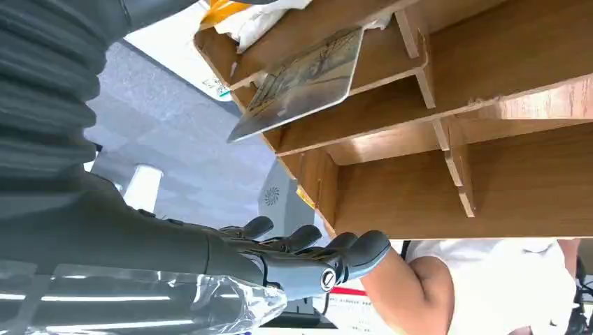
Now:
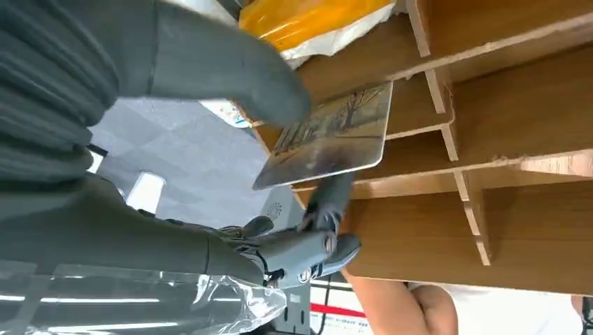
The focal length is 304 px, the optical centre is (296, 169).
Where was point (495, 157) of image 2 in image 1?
[470, 100]
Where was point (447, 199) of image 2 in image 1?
[431, 157]
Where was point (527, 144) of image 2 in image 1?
[502, 84]
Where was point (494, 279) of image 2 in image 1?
[479, 231]
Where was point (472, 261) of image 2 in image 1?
[457, 215]
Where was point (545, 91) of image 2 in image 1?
[519, 31]
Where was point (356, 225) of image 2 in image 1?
[344, 191]
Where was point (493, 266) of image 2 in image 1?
[477, 217]
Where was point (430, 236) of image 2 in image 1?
[416, 195]
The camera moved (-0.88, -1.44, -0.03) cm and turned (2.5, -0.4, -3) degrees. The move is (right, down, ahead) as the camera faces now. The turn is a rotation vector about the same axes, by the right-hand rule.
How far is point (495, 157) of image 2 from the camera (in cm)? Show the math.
Same point in image 1: (470, 100)
Lens distortion: small
With the camera's turn undone = (470, 100) rotated by (-2.5, 0.4, 3) degrees = (474, 123)
Parallax in y = 123 − 157 = -34 px
Pixels from centre = 123 − 169 = -46 px
Depth = (focal length × move down − pixels from centre × move ahead) ÷ parallax = (304 × (-1.44) − (-46) × (-0.03)) ÷ (-34) = (-437.76 − 1.38) ÷ (-34) = -439.14 ÷ (-34) = 12.9 cm
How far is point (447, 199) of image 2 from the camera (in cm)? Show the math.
Same point in image 1: (431, 157)
Lens distortion: small
With the camera's turn undone = (431, 157) rotated by (-2.5, 0.4, 3) degrees = (434, 177)
Parallax in y = 177 − 199 = -22 px
Pixels from centre = 177 − 169 = 8 px
Depth = (focal length × move down − pixels from centre × move ahead) ÷ parallax = (304 × (-1.44) − 8 × (-0.03)) ÷ (-22) = (-437.76 − (-0.24)) ÷ (-22) = -437.52 ÷ (-22) = 19.9 cm
